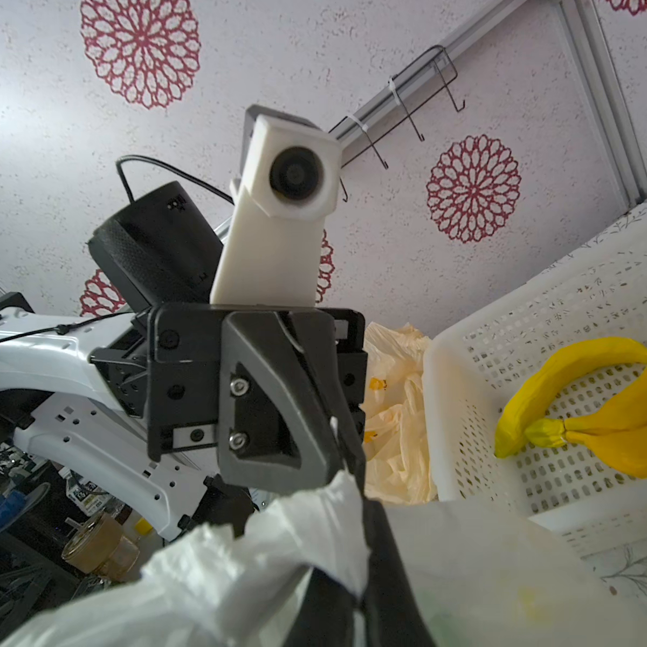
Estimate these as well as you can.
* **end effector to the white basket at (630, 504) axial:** 0.085 metres
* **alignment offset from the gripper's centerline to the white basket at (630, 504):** right by 0.161 metres / down by 0.102 metres
